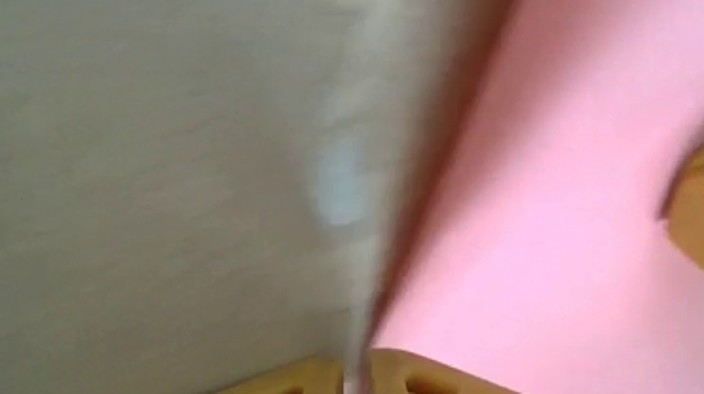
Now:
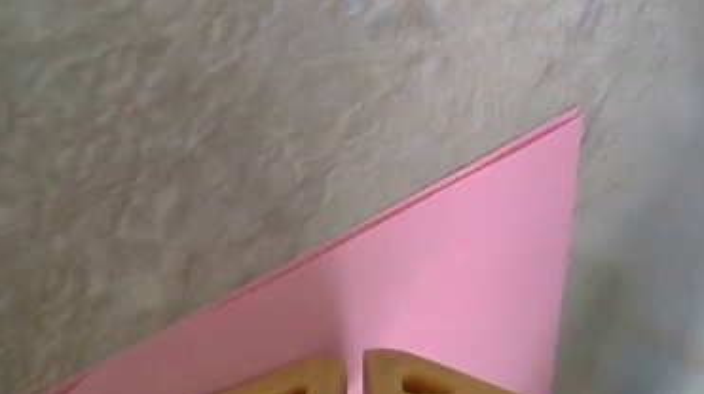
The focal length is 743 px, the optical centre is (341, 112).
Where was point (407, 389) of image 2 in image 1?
on the gripper
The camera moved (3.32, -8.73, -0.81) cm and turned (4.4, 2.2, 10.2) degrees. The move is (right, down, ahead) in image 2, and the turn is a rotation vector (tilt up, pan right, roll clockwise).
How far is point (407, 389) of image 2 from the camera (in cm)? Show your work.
Same point in image 1: it moves with the camera, so can't triangulate
Depth by eye ≈ 8.1 cm
